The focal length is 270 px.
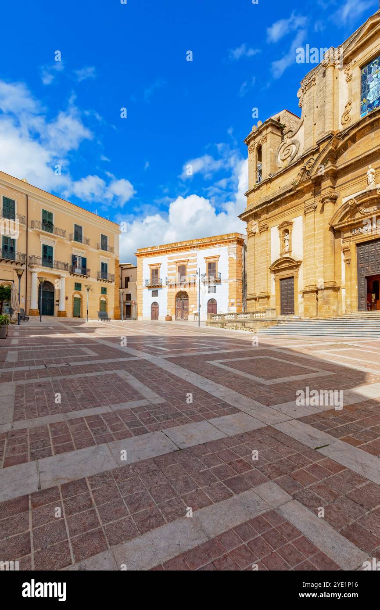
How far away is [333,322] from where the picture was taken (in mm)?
15445

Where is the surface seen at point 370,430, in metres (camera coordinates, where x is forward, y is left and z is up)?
(3.07, -2.07, -1.44)

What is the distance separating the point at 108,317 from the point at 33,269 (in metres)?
8.50

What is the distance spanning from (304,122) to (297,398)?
2349cm

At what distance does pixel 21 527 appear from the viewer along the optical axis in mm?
1688

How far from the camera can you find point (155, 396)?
13.3 ft

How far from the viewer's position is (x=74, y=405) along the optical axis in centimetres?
365

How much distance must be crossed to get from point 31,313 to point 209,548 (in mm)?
26866

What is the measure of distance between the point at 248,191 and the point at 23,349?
23.5 metres

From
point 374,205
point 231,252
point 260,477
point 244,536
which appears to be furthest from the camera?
point 231,252

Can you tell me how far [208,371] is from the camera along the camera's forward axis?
18.2ft

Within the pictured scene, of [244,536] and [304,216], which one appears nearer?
[244,536]

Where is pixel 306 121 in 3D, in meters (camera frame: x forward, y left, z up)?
(20.11, -8.78, 13.81)

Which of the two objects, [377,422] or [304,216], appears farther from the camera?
[304,216]

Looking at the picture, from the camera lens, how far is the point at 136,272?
4134 cm

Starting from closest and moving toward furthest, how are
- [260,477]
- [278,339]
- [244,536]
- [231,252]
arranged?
[244,536] < [260,477] < [278,339] < [231,252]

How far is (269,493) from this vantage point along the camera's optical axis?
2.04 metres

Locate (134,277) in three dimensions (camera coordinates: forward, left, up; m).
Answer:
(42.16, 8.77, 4.40)

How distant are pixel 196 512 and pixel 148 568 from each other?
1.55 feet

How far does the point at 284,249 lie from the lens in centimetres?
2122

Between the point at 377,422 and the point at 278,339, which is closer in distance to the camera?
the point at 377,422

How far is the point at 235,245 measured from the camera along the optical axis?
3167 centimetres

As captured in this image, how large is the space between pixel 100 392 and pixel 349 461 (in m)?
3.35
